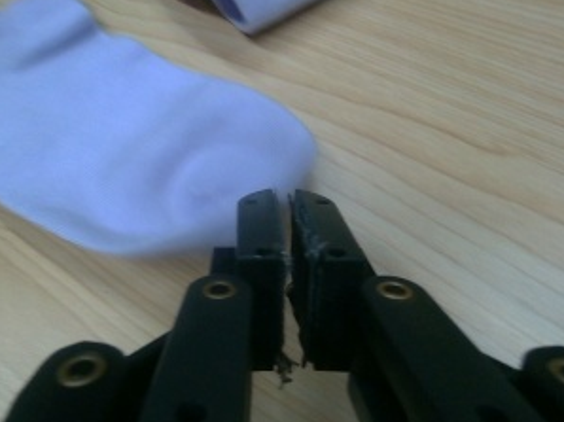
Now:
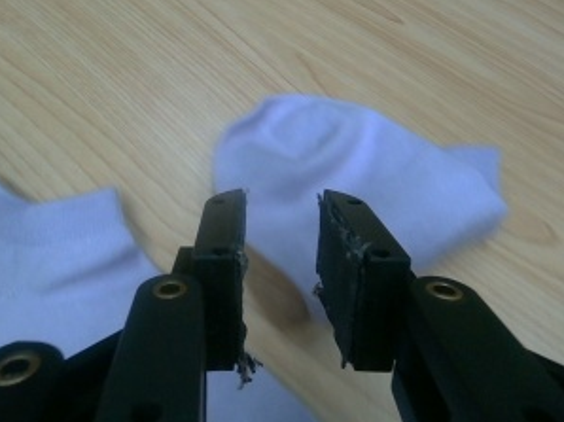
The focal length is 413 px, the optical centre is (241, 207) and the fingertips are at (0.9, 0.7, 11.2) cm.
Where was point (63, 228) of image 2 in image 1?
[28, 16]
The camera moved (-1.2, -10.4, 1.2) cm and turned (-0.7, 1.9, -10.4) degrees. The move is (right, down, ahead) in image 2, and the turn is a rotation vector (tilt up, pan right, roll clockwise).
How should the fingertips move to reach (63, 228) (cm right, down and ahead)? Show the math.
Match in image 1: (28, 16)
Lens distortion: small
Corrected for the turn = (28, 16) rotated by (0.7, -1.9, 10.4) degrees = (49, -31)
Parallax in y = -31 - 228 = -259 px
Pixels from centre = -31 - 207 = -238 px
Depth = (focal length × move down - pixels from centre × move ahead) / parallax = (413 × (-10.4) - (-238) × 1.2) / (-259) = (-4295.2 - (-285.6)) / (-259) = -4009.6 / (-259) = 15.5 cm
Right of the camera = (x - centre x) × depth / focal length = (63 - 241) × 15.5 / 413 = -6.7 cm
Down from the camera = (y - centre y) × depth / focal length = (228 - 207) × 15.5 / 413 = 0.8 cm
From the fingertips = (right, down, depth) - fingertips = (-6.7, 0.8, 15.5) - (0.9, 0.7, 11.2) = (-7.6, 0.1, 4.3) cm
Between the fingers? no
